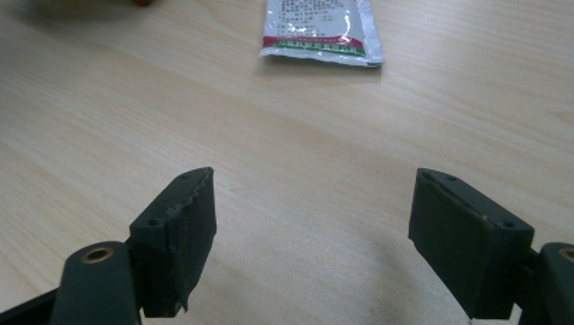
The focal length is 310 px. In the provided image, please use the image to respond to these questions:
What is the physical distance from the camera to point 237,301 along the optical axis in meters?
0.11

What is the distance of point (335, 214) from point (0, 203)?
14.5 centimetres

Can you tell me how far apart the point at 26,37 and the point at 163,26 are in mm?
89

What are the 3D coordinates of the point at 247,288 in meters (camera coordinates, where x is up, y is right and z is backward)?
(-0.046, -0.015, -0.112)

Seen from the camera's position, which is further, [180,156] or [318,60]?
[318,60]

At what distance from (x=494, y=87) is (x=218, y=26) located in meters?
0.17

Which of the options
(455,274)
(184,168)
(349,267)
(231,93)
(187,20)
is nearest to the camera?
(455,274)

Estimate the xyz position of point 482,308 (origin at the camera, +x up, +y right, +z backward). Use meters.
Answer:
(-0.032, 0.043, -0.068)

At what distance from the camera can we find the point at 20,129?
0.16m

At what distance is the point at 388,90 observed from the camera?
164mm

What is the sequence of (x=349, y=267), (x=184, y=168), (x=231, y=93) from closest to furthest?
(x=349, y=267)
(x=184, y=168)
(x=231, y=93)

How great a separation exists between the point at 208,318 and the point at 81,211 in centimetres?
7.3

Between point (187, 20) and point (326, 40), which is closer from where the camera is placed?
point (326, 40)

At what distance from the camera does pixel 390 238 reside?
0.12 metres

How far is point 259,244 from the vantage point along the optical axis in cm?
12.1

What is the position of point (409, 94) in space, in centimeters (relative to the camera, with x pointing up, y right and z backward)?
(3.5, 6.4, -16.2)

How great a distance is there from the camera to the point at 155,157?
0.14 meters

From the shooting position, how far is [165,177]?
0.454ft

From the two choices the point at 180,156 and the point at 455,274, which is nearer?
the point at 455,274

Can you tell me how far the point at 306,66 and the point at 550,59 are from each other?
0.447ft

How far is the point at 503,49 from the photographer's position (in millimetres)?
179

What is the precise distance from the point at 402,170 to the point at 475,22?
0.13m

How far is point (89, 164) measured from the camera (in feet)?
0.47
